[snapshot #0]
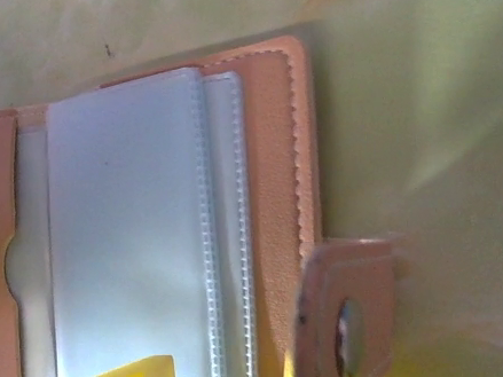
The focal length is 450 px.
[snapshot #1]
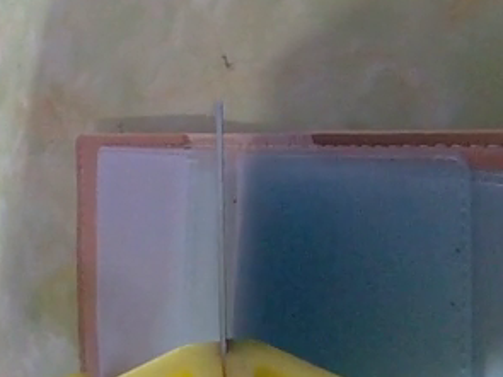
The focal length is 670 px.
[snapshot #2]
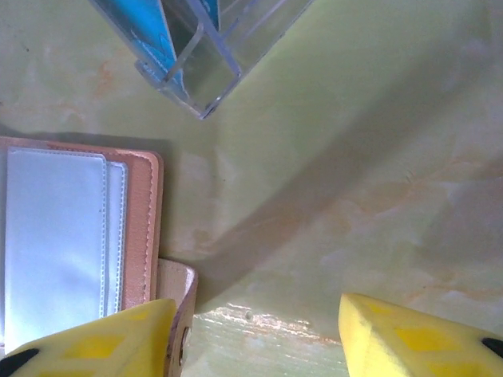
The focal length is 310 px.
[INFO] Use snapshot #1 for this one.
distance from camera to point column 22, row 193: 10.1 inches
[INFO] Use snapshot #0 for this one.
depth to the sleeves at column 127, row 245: 4.3 inches
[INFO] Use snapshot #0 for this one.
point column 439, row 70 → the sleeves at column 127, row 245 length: 3.1 inches
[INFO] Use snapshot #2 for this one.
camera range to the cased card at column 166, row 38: 3.3 inches
